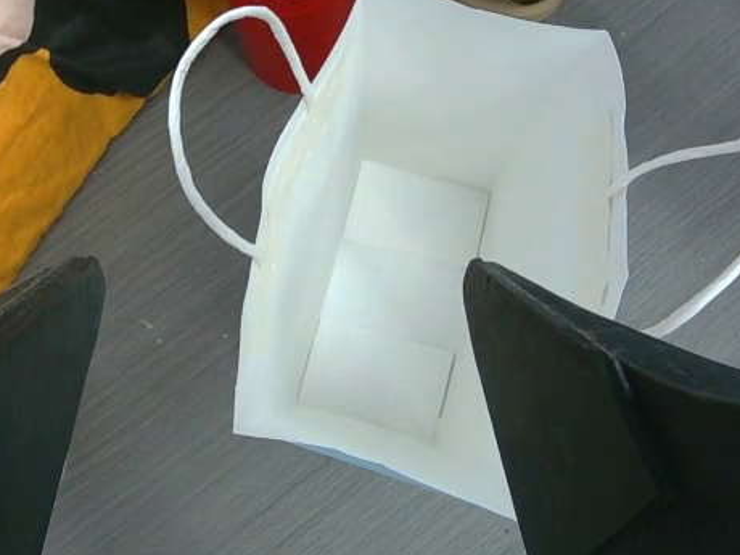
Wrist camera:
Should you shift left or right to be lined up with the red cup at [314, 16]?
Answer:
right
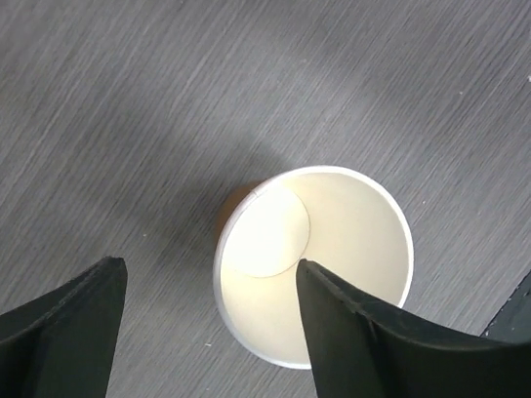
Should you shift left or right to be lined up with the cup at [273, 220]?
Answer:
right
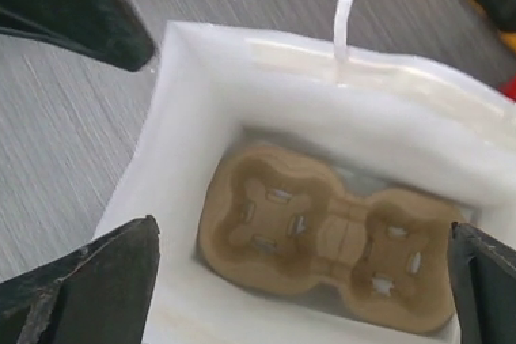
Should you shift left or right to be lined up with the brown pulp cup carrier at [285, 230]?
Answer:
left
